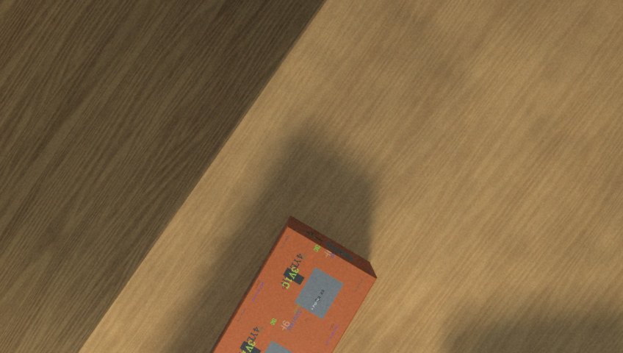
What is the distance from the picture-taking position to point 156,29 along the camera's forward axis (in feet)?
4.61

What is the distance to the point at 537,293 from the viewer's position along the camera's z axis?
0.56 meters

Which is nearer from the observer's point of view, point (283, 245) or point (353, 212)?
point (283, 245)

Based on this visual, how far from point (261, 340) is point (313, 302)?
0.137 feet

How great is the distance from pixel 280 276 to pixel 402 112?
0.506ft

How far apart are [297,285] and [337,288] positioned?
2.6 centimetres

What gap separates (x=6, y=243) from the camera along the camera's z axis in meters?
1.42

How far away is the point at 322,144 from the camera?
0.55m

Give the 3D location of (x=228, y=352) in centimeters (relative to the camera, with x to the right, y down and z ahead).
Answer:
(-5.4, 11.5, 49.4)

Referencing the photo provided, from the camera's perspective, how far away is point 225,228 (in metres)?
0.56

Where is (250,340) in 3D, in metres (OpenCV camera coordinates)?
(-0.040, 0.108, 0.493)

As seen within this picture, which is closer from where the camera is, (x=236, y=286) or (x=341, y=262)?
(x=341, y=262)

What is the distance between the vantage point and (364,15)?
1.803 ft

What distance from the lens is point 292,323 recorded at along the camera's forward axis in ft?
1.62

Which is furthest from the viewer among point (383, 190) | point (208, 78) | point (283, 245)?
point (208, 78)

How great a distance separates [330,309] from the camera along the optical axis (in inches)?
19.39

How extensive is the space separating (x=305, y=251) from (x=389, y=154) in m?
0.11

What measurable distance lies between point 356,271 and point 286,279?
46 millimetres

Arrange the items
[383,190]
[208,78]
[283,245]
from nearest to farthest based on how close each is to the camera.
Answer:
[283,245]
[383,190]
[208,78]

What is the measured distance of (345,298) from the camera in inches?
19.37

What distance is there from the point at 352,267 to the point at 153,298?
0.16m

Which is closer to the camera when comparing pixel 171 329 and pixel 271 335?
pixel 271 335

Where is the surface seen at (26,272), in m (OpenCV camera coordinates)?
(-0.539, 0.181, 1.426)
